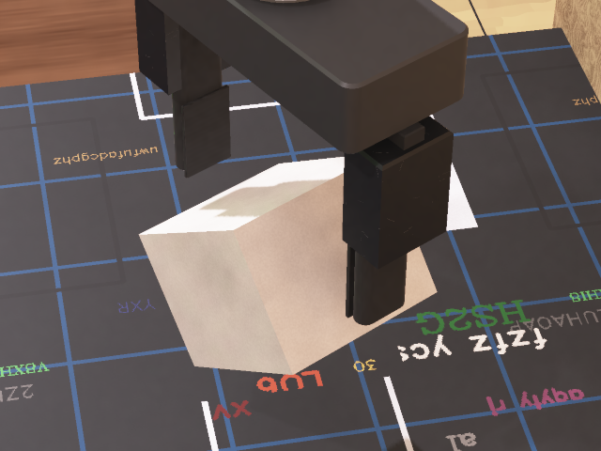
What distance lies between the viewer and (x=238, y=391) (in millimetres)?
757

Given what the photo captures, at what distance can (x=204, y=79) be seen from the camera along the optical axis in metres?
0.69

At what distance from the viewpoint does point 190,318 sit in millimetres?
702

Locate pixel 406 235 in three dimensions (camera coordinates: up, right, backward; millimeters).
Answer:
(-3, 35, -612)

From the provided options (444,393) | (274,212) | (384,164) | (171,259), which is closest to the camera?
(384,164)

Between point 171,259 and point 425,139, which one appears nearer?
point 425,139

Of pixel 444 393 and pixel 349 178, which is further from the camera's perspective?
pixel 444 393

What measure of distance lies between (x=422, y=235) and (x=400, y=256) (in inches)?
0.84

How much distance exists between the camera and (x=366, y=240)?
2.000 ft

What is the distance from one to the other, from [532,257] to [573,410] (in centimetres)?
9.0

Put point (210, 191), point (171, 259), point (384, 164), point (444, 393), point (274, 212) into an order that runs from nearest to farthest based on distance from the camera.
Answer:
point (384, 164)
point (274, 212)
point (171, 259)
point (444, 393)
point (210, 191)

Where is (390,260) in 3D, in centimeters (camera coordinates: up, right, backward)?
(-1.2, 2.9, -61.4)

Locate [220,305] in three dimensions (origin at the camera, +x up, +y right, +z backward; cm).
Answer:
(-2.9, -2.9, -67.6)

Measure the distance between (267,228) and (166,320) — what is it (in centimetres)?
15.0

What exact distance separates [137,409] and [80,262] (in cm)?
9.1

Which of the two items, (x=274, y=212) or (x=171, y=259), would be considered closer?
(x=274, y=212)

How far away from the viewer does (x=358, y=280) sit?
2.084 ft

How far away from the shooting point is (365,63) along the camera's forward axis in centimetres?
56.9

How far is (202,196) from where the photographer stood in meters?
0.85

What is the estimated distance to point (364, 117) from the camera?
0.57 meters

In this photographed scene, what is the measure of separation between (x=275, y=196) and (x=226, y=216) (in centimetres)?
1.9

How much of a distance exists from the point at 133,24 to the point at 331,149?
1.593 feet

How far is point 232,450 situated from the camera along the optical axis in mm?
734
